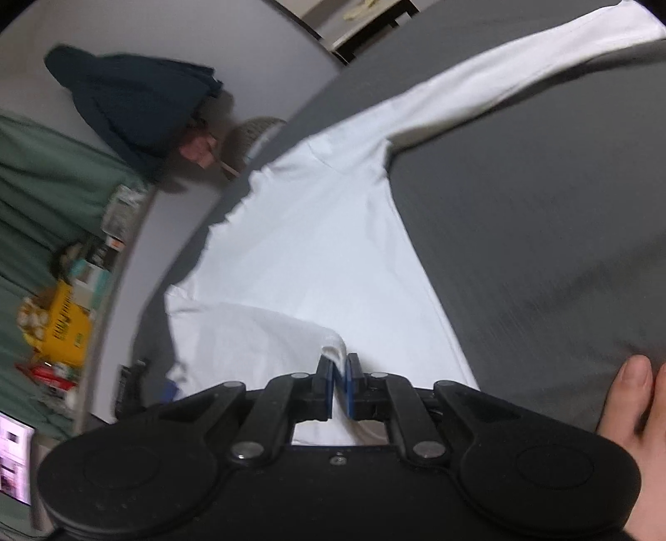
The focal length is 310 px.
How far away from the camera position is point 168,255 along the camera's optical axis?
1268 mm

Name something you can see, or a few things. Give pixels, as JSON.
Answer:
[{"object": "white long-sleeved shirt", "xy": [316, 232]}, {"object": "dark grey bed sheet", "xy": [520, 199]}]

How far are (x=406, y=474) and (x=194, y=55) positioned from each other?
1.903 m

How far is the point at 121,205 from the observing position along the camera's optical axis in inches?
47.17

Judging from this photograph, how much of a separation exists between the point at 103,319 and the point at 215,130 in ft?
4.194

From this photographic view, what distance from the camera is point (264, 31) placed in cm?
120.7

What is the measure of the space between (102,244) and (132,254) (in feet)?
1.253

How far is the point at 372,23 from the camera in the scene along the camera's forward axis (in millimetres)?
941

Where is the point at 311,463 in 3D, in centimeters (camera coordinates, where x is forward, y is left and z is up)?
(5.6, 0.6, -3.6)

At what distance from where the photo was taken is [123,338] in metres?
0.850

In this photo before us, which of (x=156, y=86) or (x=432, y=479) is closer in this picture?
(x=432, y=479)

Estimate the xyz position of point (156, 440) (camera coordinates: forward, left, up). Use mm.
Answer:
(56, 42, -35)

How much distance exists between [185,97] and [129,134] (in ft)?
1.035

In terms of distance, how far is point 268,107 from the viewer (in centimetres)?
155.6

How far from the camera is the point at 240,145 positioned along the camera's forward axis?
64.11 inches

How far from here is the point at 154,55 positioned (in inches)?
42.99

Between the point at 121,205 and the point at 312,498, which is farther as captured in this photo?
the point at 121,205
